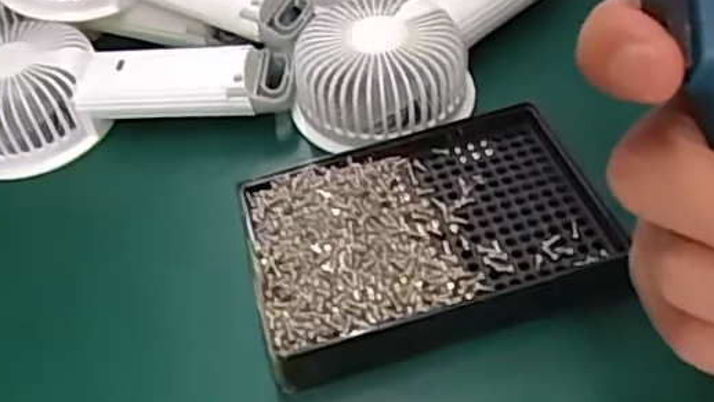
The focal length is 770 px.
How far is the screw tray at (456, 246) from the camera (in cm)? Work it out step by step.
Endpoints: (257, 314), (606, 206)
Real size ≈ 14.8 cm
Apparent size = √((606 - 257)² + (314 - 206)²) = 365 px
Distance from the camera = focal length × real size / apparent size = 770 × 14.8 / 365 = 31.2 cm
